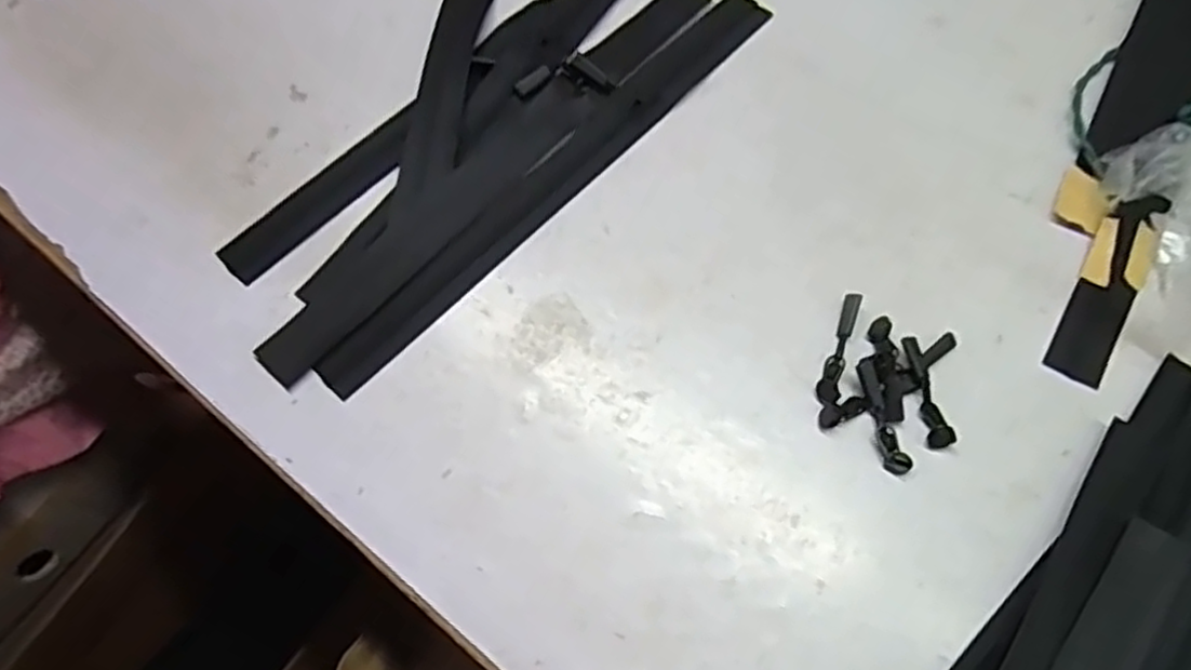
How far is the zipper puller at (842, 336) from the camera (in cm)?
41.0
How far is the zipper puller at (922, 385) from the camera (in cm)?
39.5
